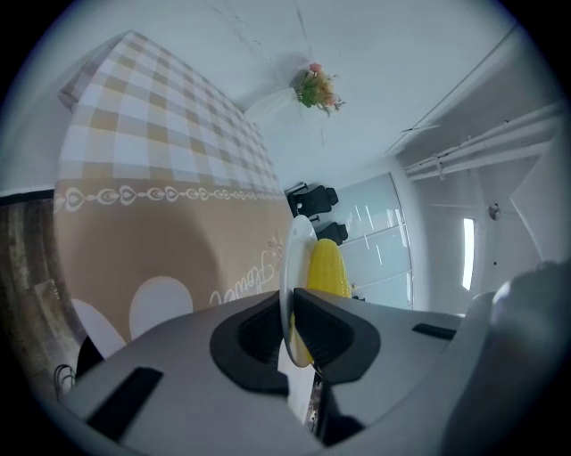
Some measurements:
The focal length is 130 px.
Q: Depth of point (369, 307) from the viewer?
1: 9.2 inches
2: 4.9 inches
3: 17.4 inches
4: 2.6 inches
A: 4
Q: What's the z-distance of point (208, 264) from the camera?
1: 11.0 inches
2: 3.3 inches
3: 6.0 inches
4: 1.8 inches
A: 3
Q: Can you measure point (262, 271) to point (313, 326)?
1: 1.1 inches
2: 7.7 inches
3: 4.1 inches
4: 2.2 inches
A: 2
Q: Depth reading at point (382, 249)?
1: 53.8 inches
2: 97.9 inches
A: 2
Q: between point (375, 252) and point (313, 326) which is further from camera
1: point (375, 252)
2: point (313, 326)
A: 1
